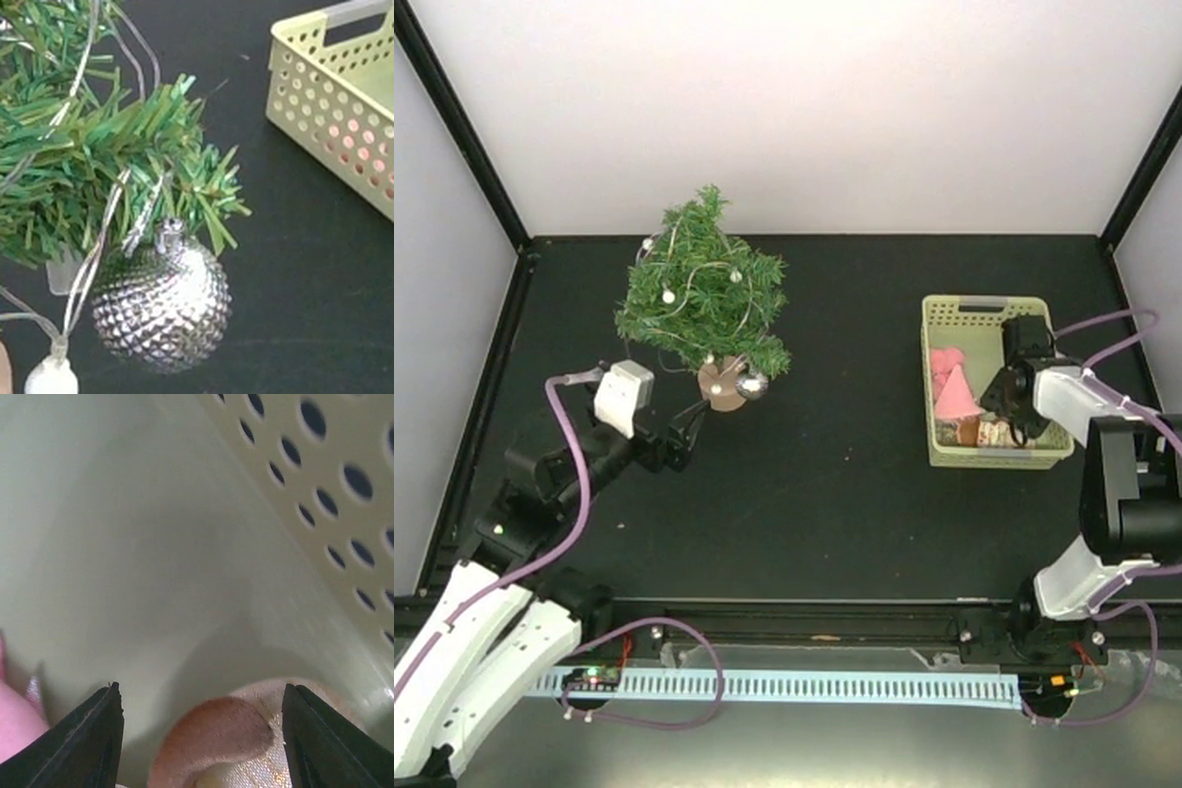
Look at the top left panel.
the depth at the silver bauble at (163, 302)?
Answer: 23.6 cm
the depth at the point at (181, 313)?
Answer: 23.7 cm
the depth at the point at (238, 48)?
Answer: 70.3 cm
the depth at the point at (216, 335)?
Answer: 24.6 cm
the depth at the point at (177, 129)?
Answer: 21.4 cm
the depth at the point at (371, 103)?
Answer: 51.1 cm
